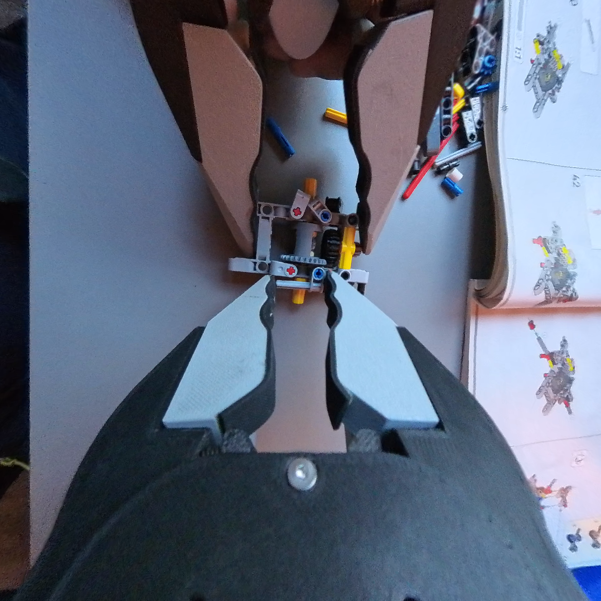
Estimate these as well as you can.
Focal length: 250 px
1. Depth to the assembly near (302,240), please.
~0.147 m
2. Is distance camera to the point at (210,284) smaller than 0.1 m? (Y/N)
N
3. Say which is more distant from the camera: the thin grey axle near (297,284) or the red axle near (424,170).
the red axle
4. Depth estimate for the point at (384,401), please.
~0.068 m
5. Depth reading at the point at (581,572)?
~0.241 m
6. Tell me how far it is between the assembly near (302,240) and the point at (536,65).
~0.210 m
